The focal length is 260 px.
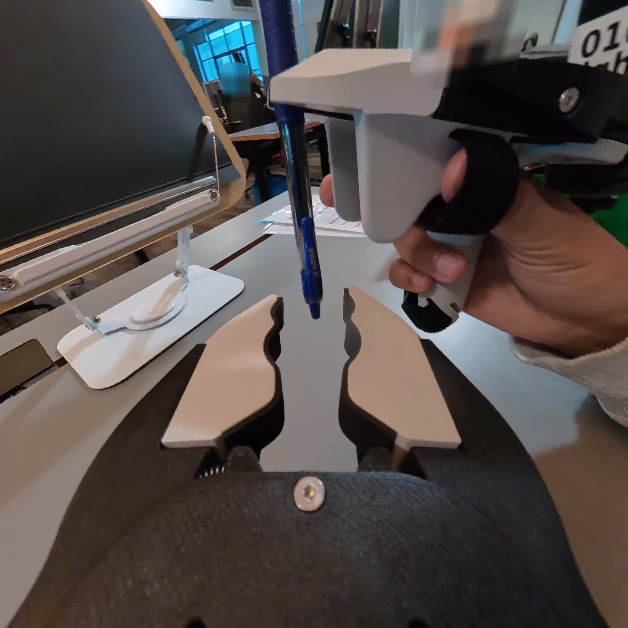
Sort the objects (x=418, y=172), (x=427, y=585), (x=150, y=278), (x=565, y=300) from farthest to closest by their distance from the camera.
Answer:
(x=150, y=278) → (x=565, y=300) → (x=418, y=172) → (x=427, y=585)

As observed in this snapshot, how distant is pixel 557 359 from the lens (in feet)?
0.478

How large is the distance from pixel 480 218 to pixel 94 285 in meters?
2.736

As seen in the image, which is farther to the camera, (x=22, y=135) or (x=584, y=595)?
(x=22, y=135)

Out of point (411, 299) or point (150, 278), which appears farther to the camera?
point (150, 278)

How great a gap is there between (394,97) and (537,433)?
0.236 meters

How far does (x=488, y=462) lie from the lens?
0.058 metres

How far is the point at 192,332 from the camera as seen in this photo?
341mm

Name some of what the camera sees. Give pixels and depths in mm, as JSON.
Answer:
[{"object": "blue pen", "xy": [299, 203], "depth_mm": 112}, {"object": "white stand", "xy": [149, 316], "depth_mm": 362}, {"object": "grey table", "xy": [493, 391], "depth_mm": 223}]

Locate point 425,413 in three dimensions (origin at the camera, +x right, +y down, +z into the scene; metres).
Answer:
(0.029, 0.026, 0.069)

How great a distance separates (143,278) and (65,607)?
1.734 ft

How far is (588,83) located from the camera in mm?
76

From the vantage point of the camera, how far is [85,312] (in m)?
0.417

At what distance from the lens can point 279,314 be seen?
4.63 inches

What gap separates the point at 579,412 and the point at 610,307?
13.7 cm

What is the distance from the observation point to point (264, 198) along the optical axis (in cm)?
252.2

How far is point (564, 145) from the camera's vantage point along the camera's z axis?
0.323ft

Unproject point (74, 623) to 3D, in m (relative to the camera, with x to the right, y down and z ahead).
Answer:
(-0.033, 0.043, 0.037)
